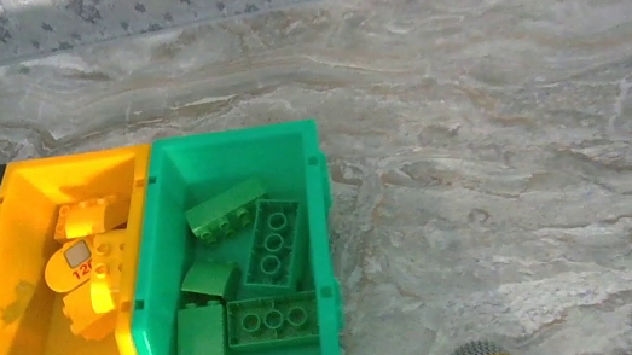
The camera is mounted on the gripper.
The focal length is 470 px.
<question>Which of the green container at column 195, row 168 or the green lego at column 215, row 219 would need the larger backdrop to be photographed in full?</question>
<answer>the green container</answer>
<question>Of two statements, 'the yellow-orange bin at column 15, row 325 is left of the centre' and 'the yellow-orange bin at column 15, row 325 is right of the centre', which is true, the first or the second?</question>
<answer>the first</answer>
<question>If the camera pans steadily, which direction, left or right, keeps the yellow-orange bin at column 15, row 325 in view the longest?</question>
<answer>left</answer>
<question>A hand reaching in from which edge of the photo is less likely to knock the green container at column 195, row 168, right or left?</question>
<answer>right</answer>
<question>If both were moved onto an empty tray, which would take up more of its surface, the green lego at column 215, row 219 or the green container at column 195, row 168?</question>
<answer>the green container</answer>
